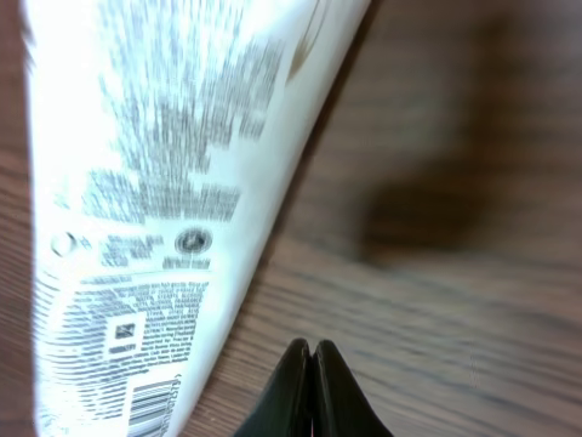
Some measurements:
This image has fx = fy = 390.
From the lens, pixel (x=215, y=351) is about 130 millimeters away.
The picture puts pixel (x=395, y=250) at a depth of 108 millimeters.
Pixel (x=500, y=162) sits 90 millimeters from the camera.
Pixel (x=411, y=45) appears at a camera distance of 89 millimeters.
